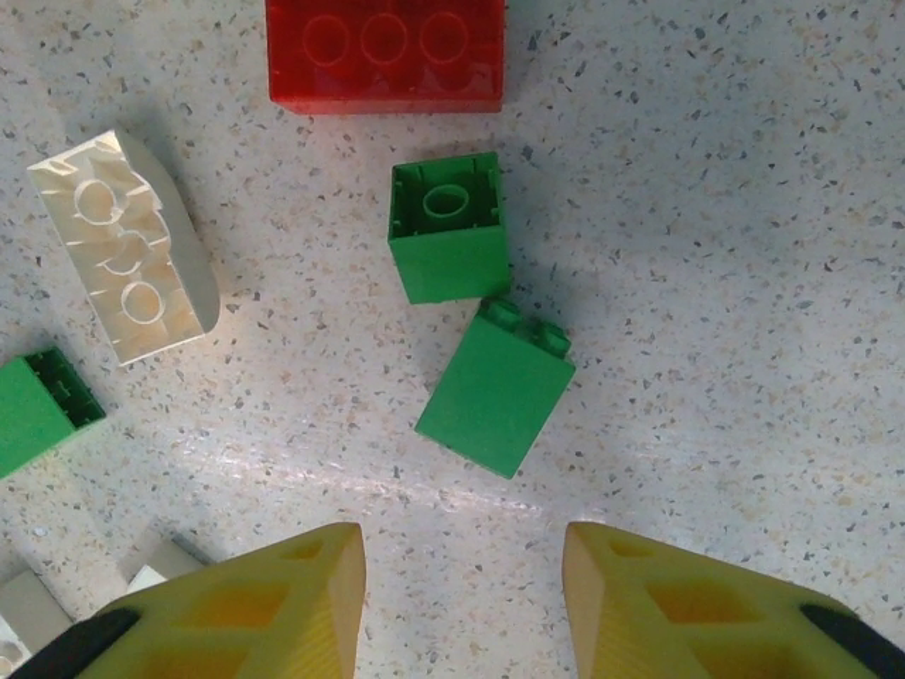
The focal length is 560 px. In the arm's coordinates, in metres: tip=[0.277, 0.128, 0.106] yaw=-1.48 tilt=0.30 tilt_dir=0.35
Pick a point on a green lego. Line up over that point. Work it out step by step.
Green lego: pixel (506, 375)
Spot straight below the gripper: (479, 428)
Error right in the picture ≈ 0.007 m
Error up in the picture ≈ 0.015 m
Picture right, in the arm's axes = (cos(yaw), sin(yaw)) = (cos(-1.48), sin(-1.48)) = (0.091, -0.996)
Picture up, in the arm's axes = (-sin(yaw), cos(yaw)) = (0.996, 0.091)
Move = error right × picture right + error up × picture up = 0.007 × (0.091, -0.996) + 0.015 × (0.996, 0.091) = (0.016, -0.006) m
Goal = tip + move = (0.277, 0.128) + (0.016, -0.006) = (0.293, 0.122) m
Length of the move = √(0.016² + (-0.006)²) = 0.017 m
Already lined up (within 0.02 m)? 0.017 < 0.02, so yes
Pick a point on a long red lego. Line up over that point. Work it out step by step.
Long red lego: pixel (344, 55)
Spot straight below the gripper: (479, 428)
Error right in the picture ≈ -0.036 m
Error up in the picture ≈ 0.103 m
Picture right, in the arm's axes = (cos(yaw), sin(yaw)) = (cos(-1.48), sin(-1.48)) = (0.091, -0.996)
Picture up, in the arm's axes = (-sin(yaw), cos(yaw)) = (0.996, 0.091)
Move = error right × picture right + error up × picture up = -0.036 × (0.091, -0.996) + 0.103 × (0.996, 0.091) = (0.099, 0.045) m
Goal = tip + move = (0.277, 0.128) + (0.099, 0.045) = (0.376, 0.173) m
Length of the move = √(0.099² + 0.045²) = 0.109 m
Already lined up (within 0.02 m)? 0.109 ≥ 0.02, so no
